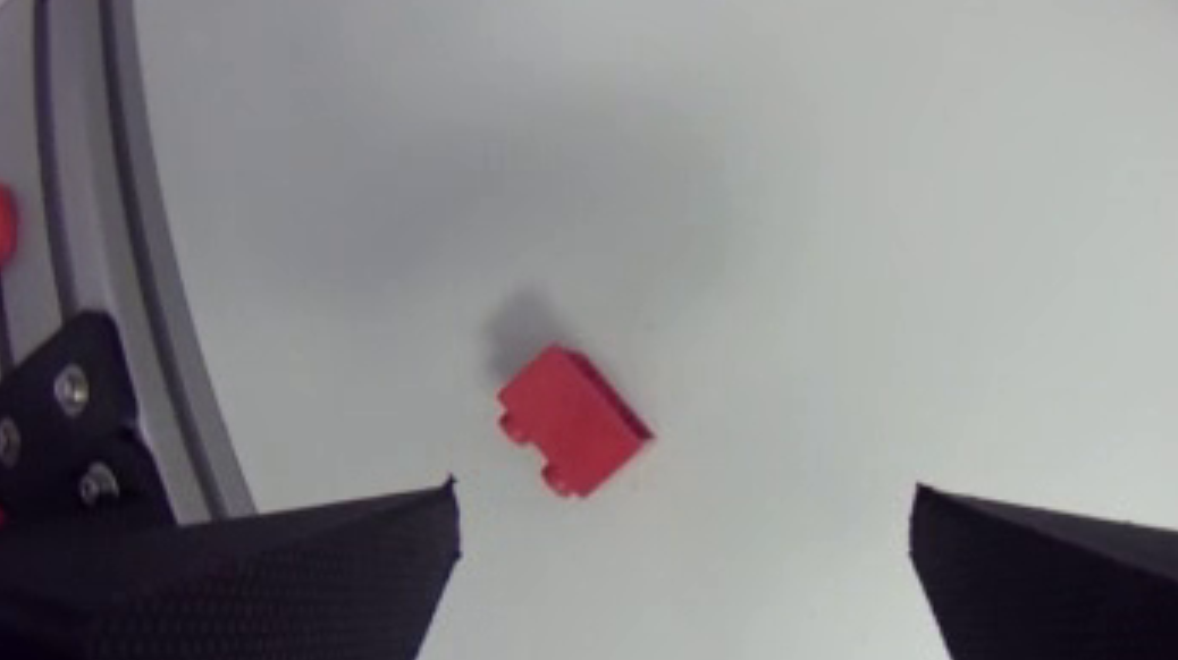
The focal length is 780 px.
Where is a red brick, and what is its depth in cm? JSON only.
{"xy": [570, 420], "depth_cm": 17.3}
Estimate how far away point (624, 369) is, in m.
0.20
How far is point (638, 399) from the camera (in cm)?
20.4
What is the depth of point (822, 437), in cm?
20.0
